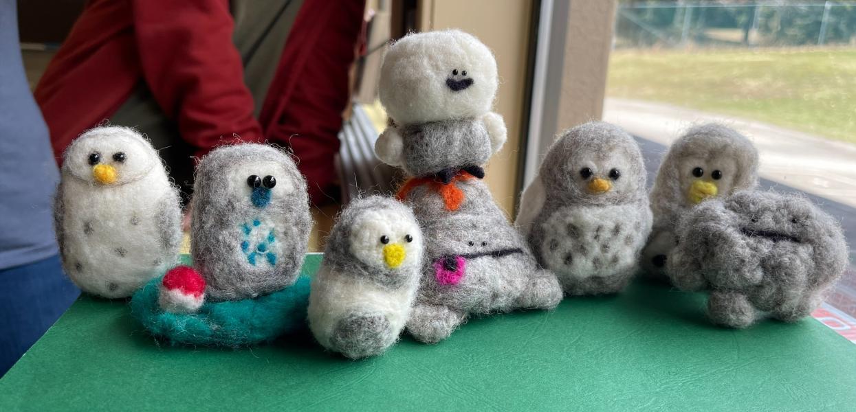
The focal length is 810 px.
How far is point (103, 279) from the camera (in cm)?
35.7
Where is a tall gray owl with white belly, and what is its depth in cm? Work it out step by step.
Pixel: (589, 210)
Edge pixels: (582, 294), (594, 121)
Size in pixels = √((594 - 582)² + (294 - 121)²) = 173 px
True size ≈ 7.8 cm
Depth = focal length × true size / size in pixels = 810 × 7.8 / 173 = 36.5 cm
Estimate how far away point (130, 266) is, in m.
0.353
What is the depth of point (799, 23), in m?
0.395
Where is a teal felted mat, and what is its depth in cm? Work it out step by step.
Pixel: (224, 317)
Edge pixels: (139, 321), (304, 314)
Size in pixels = √((304 - 139)² + (321 - 314)²) = 165 px
True size ≈ 6.8 cm
Depth = focal length × true size / size in pixels = 810 × 6.8 / 165 = 33.4 cm
